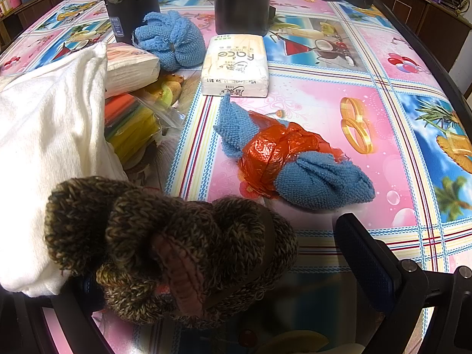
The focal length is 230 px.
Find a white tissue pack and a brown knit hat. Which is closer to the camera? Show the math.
White tissue pack: at (234, 68), depth ≈ 16.3 cm
Brown knit hat: at (194, 262), depth ≈ 5.2 cm
Depths: 5.2 < 16.3
Closer: brown knit hat
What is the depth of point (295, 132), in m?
0.114
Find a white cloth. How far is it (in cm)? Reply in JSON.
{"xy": [58, 143], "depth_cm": 6.4}
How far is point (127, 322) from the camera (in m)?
0.081
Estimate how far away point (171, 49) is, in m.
0.173
